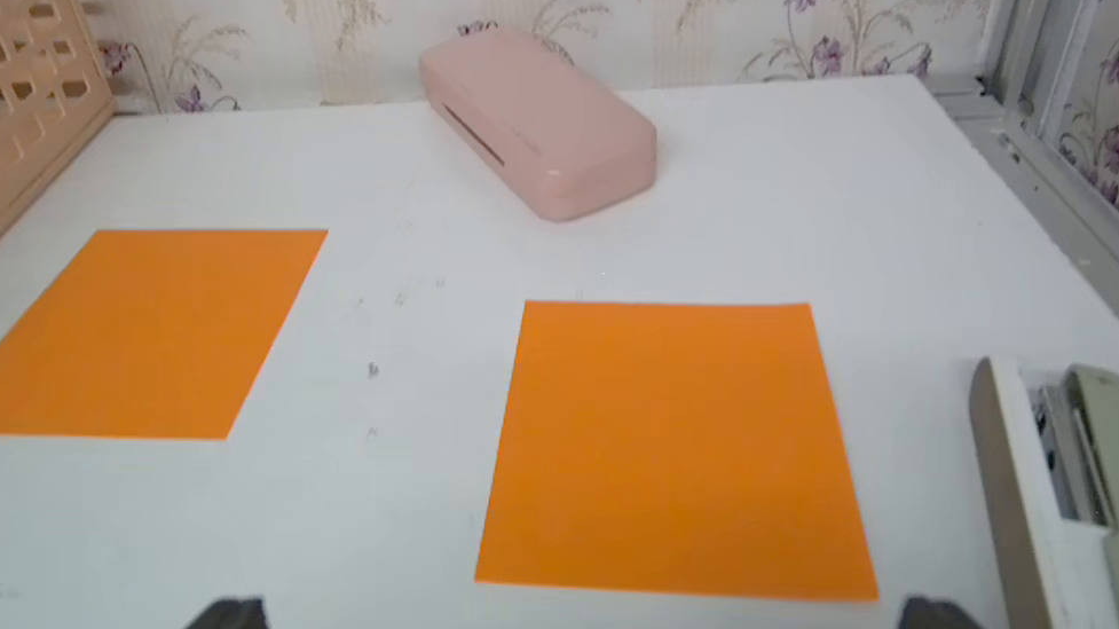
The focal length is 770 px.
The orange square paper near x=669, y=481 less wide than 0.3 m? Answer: Yes.
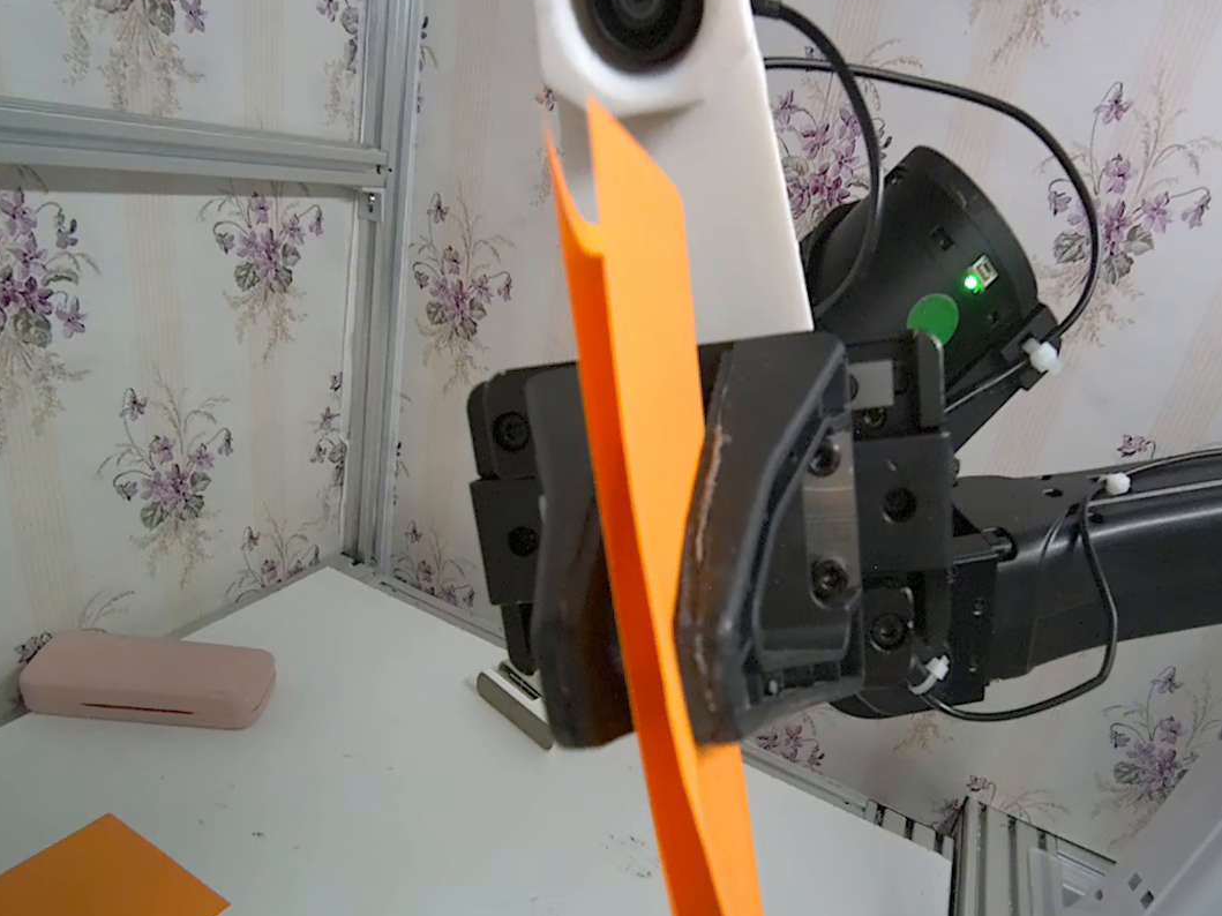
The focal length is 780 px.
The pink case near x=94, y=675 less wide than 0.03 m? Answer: No.
